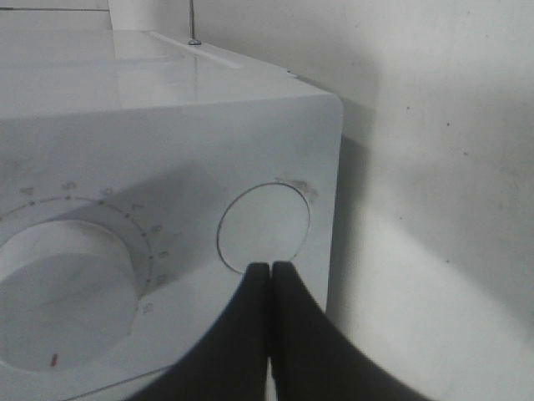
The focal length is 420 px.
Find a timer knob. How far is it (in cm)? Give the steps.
Position in the image: (69, 296)
Opposite edges: (69, 220), (69, 368)
Size in pixels = 368 - 220 = 148 px
Real size ≈ 3.9 cm
Distance from the camera = focal length × real size / size in pixels = 420 × 3.9 / 148 = 11.1 cm
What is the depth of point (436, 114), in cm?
12.8
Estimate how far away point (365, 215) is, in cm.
16.6
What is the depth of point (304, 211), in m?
0.148
